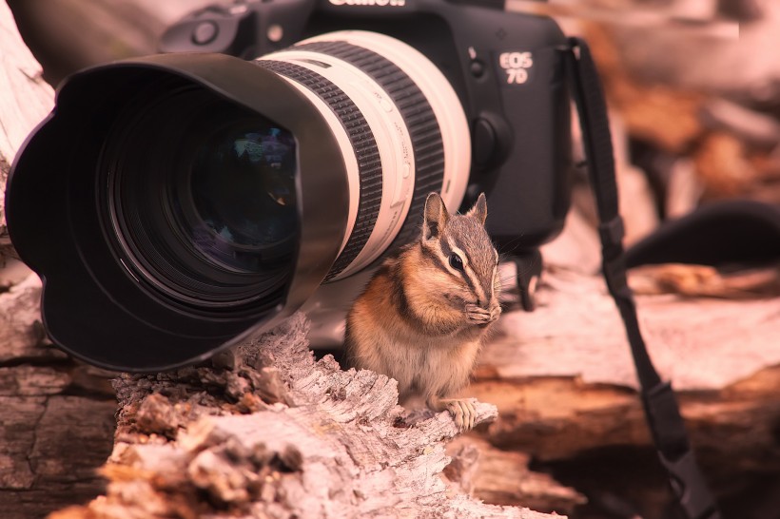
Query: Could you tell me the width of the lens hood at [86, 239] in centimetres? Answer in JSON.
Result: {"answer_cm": 10.2}
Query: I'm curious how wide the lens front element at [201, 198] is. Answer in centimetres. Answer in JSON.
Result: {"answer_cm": 7.7}
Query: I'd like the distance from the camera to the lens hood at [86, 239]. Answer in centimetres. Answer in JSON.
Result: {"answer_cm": 41.9}
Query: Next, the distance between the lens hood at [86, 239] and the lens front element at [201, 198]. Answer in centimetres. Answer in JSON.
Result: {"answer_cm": 3.9}
